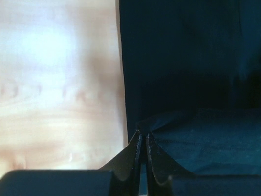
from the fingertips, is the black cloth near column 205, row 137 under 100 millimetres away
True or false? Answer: True
